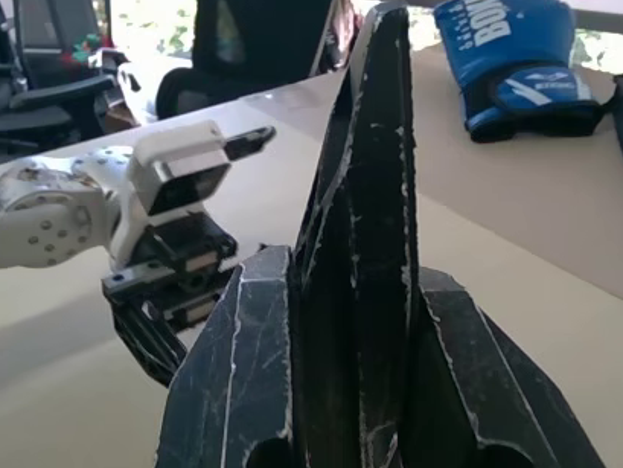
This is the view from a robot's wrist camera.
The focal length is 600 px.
Checking: how far is point 25,398 from my camera right now?
=> I'd say 35.8 centimetres.
Out of point 95,198 and point 349,89, which is closer in?
=> Point 349,89 is the nearer one.
How much distance lies between point 576,319 and point 25,398, point to point?
=> About 33.4 centimetres apart.
Would you say point 576,319 is behind point 22,316, depth-wise, from the camera's view?
=> no
